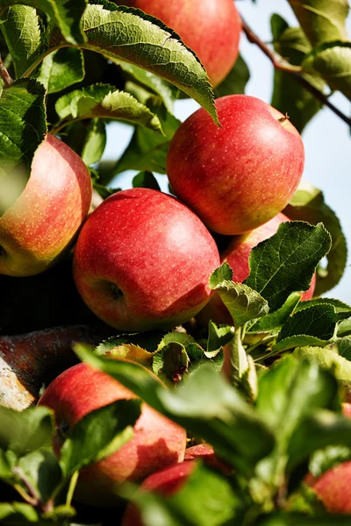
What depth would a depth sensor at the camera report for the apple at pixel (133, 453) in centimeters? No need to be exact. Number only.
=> 48
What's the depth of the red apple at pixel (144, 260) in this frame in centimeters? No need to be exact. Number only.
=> 59
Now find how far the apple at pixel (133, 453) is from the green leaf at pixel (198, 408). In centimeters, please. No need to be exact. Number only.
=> 12
